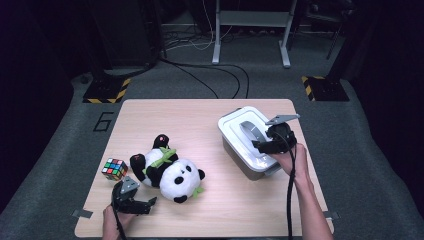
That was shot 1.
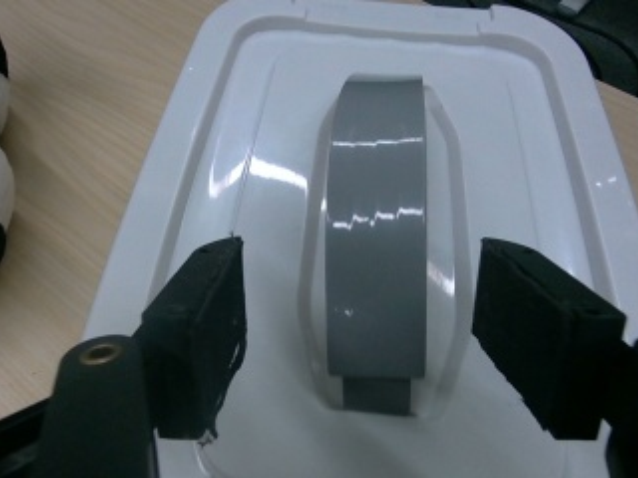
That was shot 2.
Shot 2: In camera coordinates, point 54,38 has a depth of 384 mm.
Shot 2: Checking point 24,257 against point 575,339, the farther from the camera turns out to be point 24,257.
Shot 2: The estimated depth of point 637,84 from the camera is 1297 mm.
